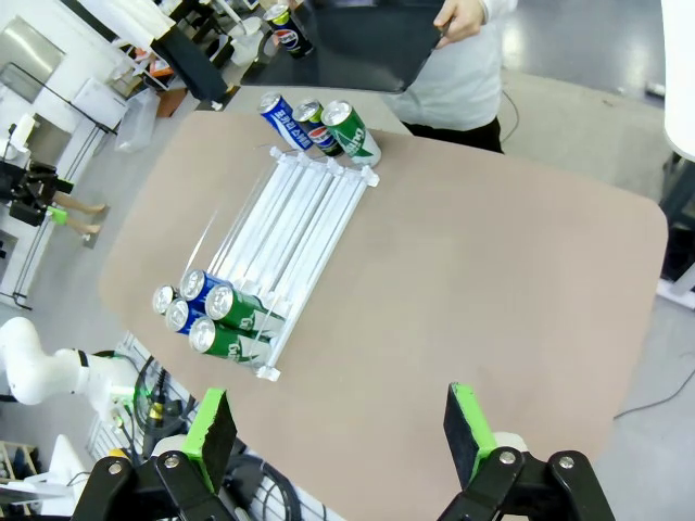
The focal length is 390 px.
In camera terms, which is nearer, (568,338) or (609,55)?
(568,338)

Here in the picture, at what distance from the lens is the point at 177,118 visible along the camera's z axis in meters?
2.803

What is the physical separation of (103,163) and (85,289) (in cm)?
139.2

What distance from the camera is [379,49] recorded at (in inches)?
21.47

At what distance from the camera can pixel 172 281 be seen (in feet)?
2.657

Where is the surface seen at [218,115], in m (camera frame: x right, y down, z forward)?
(-0.344, -0.413, 0.958)

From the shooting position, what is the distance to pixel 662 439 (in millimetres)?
953

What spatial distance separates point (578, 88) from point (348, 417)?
1.754 metres

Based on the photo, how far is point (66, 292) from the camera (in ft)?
9.372

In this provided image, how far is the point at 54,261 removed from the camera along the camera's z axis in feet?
10.554

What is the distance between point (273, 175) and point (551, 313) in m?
0.572

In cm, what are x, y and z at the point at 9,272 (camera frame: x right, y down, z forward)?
(-369.1, 2.1, 316.4)

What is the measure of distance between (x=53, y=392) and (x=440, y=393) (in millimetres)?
842

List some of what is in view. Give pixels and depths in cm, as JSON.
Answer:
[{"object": "rack", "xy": [299, 217], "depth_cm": 69.9}]

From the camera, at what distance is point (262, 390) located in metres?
0.622

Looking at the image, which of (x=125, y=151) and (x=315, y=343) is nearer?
(x=315, y=343)

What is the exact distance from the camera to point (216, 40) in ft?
9.069

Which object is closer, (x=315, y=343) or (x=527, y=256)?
(x=527, y=256)
